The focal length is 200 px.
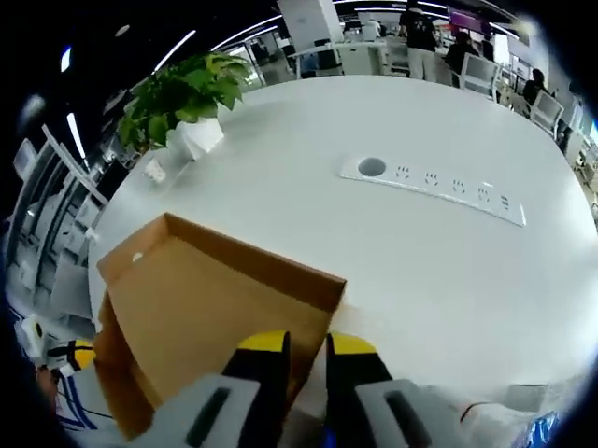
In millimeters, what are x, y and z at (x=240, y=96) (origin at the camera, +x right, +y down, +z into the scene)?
(-153, -330, 344)

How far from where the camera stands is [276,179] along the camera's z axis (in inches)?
11.71

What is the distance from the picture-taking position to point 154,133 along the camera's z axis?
26.7 centimetres

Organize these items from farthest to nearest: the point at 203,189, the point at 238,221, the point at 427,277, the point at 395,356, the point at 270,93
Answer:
the point at 270,93 → the point at 203,189 → the point at 238,221 → the point at 427,277 → the point at 395,356

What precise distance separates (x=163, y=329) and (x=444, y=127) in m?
0.526

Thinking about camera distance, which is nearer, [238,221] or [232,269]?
[232,269]

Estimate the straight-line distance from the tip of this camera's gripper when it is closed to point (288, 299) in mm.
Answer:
47

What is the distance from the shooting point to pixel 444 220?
18.8cm

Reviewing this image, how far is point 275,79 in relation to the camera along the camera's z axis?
349.2 centimetres

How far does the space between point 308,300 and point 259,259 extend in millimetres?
53

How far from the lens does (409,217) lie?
20.3cm

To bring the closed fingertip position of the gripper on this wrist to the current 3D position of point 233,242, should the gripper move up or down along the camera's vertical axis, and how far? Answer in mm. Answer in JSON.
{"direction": "up", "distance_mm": 54}

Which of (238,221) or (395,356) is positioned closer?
(395,356)

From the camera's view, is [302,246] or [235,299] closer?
[235,299]

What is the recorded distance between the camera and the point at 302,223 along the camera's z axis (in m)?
0.240

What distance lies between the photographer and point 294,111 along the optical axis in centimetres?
42.8

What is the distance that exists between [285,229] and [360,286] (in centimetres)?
11.4

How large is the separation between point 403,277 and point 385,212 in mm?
81

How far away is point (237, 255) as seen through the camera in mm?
177

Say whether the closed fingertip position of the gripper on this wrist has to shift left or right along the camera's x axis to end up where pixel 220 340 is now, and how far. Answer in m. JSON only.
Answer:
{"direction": "left", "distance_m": 0.083}

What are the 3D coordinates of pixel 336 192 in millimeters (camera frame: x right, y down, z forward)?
(38, -62, 250)

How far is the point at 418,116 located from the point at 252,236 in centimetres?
39.6

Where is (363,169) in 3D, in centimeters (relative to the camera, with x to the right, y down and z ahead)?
(8.0, -10.0, 25.9)

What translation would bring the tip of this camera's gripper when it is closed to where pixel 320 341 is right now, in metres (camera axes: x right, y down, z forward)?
(-0.002, 0.021, 0.007)

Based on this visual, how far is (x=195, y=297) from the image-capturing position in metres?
0.170

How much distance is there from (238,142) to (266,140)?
93 mm

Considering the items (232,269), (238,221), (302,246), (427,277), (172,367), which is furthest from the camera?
(238,221)
